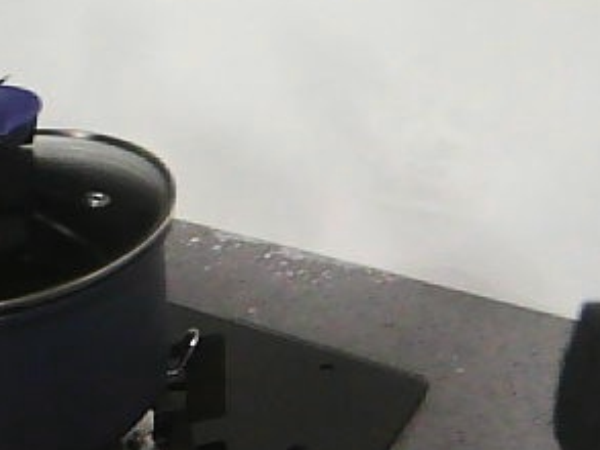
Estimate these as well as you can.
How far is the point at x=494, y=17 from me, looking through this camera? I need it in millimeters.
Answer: about 564 mm
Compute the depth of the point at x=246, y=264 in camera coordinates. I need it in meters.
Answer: about 0.678 m
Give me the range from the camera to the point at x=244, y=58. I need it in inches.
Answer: about 25.7 in
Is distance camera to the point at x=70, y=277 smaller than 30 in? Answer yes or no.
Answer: yes
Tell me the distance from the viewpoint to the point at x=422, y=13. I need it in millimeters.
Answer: about 582 mm
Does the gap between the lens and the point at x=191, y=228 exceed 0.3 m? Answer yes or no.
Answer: yes
